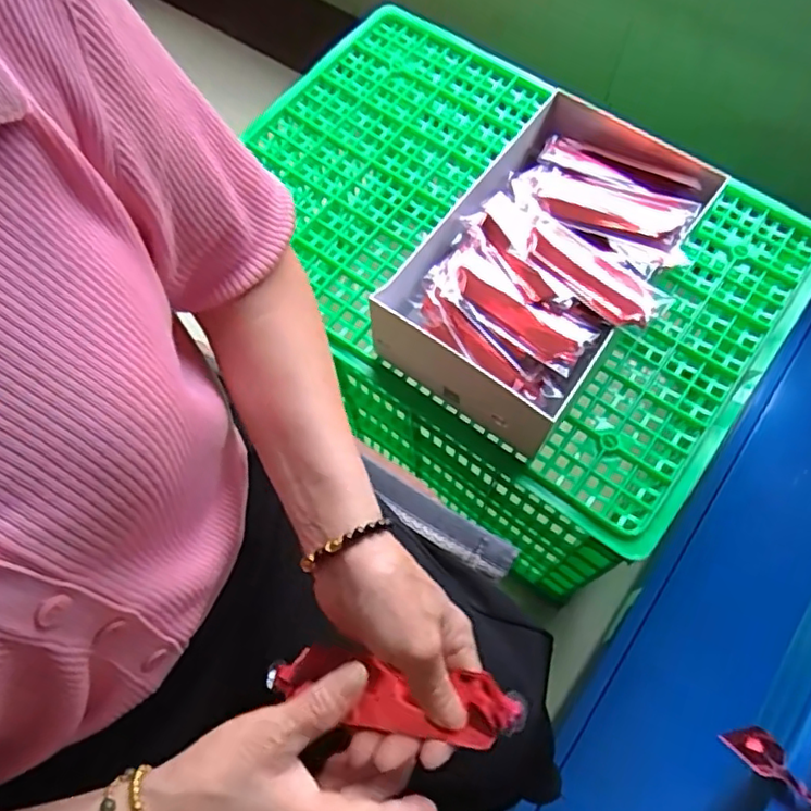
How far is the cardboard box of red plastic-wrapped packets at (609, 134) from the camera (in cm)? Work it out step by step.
Endpoints: (629, 124), (438, 397)
Physical size: about 33.8 cm
Apparent size = sqrt((629 - 438)^2 + (397 - 124)^2) = 333 px
Focal length: about 660 px
Distance from the camera = focal length * physical size / apparent size = 660 * 33.8 / 333 = 67.0 cm
